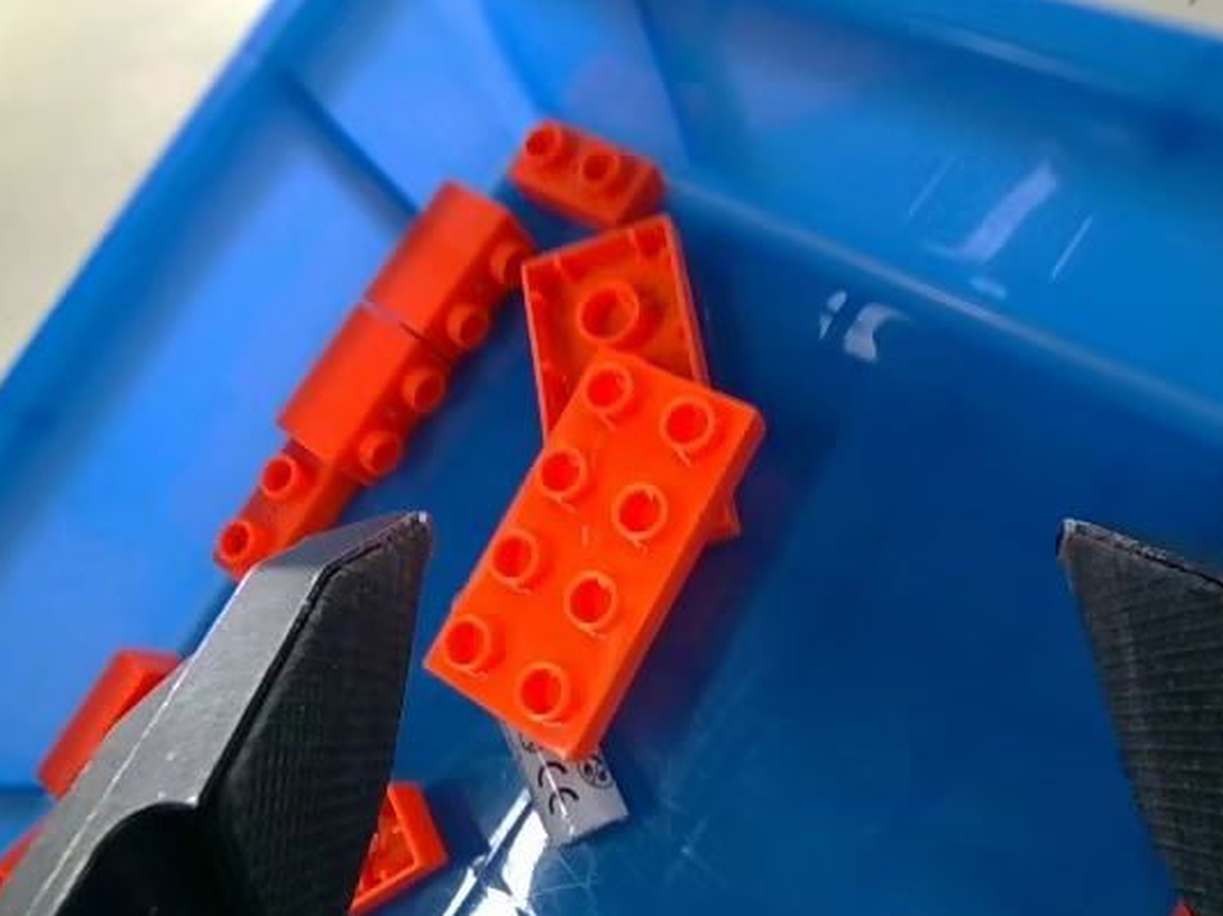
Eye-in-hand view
- How wide should I open the fingers to get around the long brick? No need to be exact.
- Approximately 3 cm
- How long is the long brick? No need to be exact.
- Approximately 6 cm
- please estimate depth for the long brick
No need to be exact.
- Approximately 14 cm
